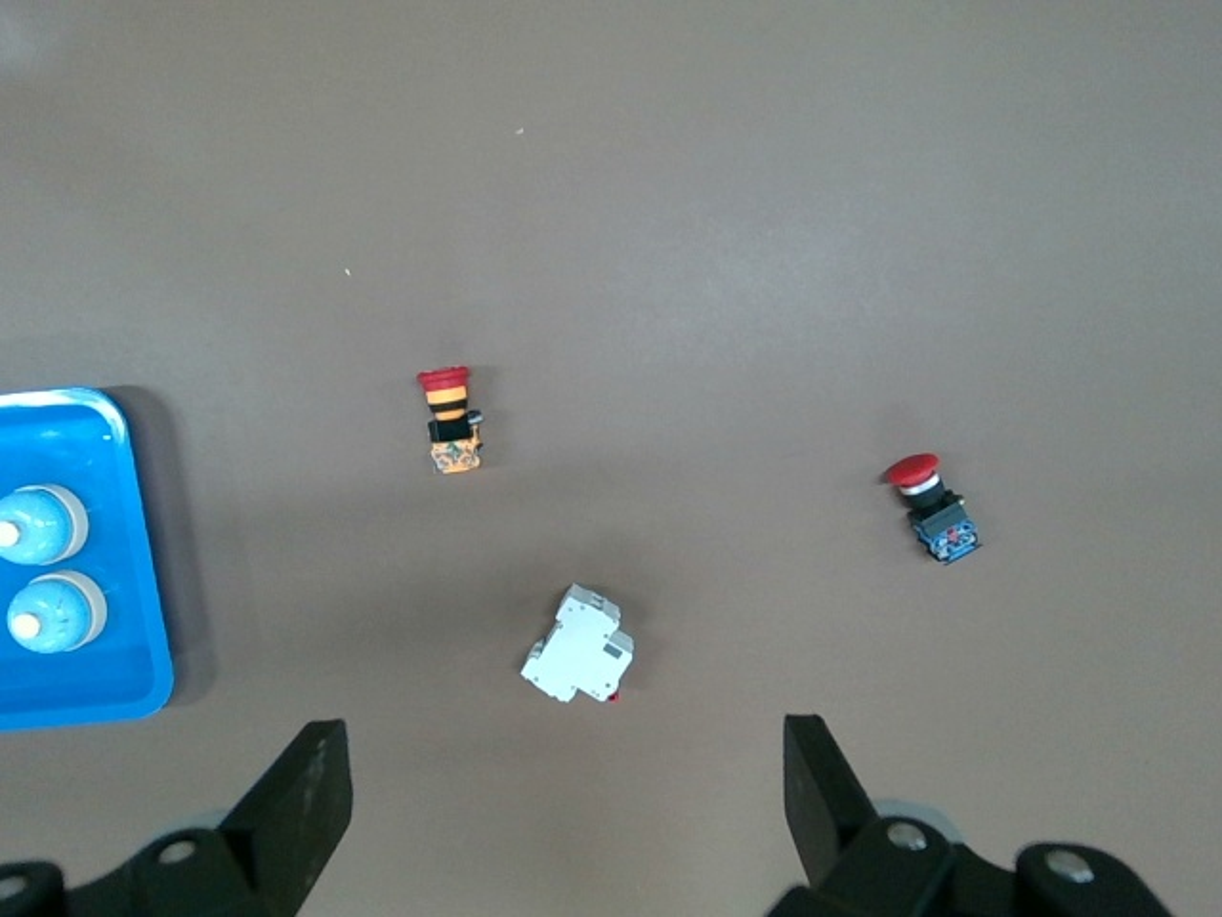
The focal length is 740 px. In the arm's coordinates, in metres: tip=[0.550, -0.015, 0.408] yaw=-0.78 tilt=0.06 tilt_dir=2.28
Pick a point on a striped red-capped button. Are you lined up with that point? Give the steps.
Striped red-capped button: at (909, 472)
Spot straight below the gripper: (627, 479)
Offset right in the picture ≈ 0.207 m
Offset up in the picture ≈ 0.008 m
Picture right, in the arm's axes = (cos(yaw), sin(yaw)) = (cos(-0.78), sin(-0.78)) = (0.711, -0.703)
Picture up, in the arm's axes = (-sin(yaw), cos(yaw)) = (0.703, 0.711)
Move = offset right * picture right + offset up * picture up = 0.207 * (0.711, -0.703) + 0.008 * (0.703, 0.711) = (0.153, -0.140) m
Target = tip + move = (0.550, -0.015) + (0.153, -0.140) = (0.703, -0.155) m
Distance to move = sqrt(0.153^2 + (-0.140)^2) = 0.207 m
Lined up (within 0.02 m)? 0.207 >= 0.02, so no
